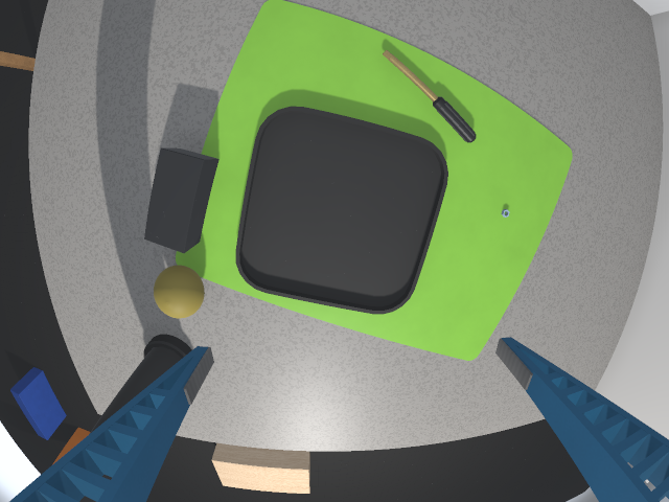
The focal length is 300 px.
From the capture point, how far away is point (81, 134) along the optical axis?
30.5 centimetres

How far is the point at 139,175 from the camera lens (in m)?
0.331

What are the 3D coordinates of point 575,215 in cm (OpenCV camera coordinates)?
(37.9, -5.5, 36.9)

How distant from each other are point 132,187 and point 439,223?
40.5 cm

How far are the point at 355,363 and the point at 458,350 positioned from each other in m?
0.160

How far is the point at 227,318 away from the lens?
1.293 feet

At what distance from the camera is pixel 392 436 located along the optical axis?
481 millimetres

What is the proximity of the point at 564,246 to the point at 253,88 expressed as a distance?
498mm

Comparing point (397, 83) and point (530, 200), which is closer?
point (397, 83)

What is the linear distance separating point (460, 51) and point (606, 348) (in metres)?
0.677

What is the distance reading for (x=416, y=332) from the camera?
409 millimetres

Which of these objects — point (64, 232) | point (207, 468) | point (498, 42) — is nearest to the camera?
point (498, 42)

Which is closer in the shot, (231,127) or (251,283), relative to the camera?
(231,127)

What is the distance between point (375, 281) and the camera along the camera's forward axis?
38.0 centimetres

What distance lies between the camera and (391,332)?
0.407 metres

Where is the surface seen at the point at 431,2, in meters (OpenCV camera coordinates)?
(0.122, -0.314, 0.279)

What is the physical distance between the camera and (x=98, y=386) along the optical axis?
1.433 ft

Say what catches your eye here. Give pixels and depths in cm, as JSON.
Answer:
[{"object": "tray", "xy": [339, 210], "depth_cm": 35.2}, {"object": "screwdriver", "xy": [437, 101], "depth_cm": 30.5}, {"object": "ball", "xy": [179, 291], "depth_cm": 31.4}, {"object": "box", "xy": [180, 198], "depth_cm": 29.3}]
